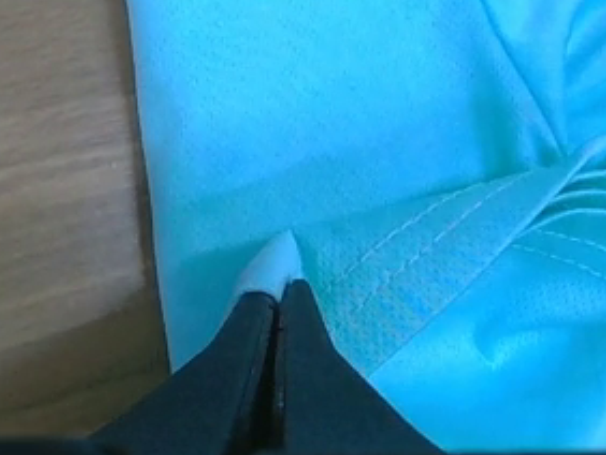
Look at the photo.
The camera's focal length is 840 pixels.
> What's nearer the camera in this picture, the spot at (383, 419) or the spot at (400, 43)? Tell me briefly.
The spot at (383, 419), I think.
> How far would I have to move to get from the spot at (108, 331) to the spot at (80, 265) in a straight line in centimetres? Answer in a sentence.
The distance is about 1.5 cm.
> Estimate the distance between the camera and the spot at (102, 406). In centimetres, please. Tell me briefly.
About 17.9 cm from the camera.
> How long would a straight line from the spot at (102, 406) to the spot at (258, 5) be in centimetres? Tell me briefly.
Just about 9.5 cm.
> Tell me the distance from the viewpoint to the spot at (108, 331). In centimetres, please. Answer in a sentence.
It's 18.0 cm away.
> How far into the scene is the spot at (258, 5), counting from the camera in centimetres? Tell me briefly.
Depth: 19.1 cm.
> What's the z-distance of the spot at (80, 265) from the camera in centimetres? Tell me briefly.
Roughly 17.9 cm from the viewpoint.
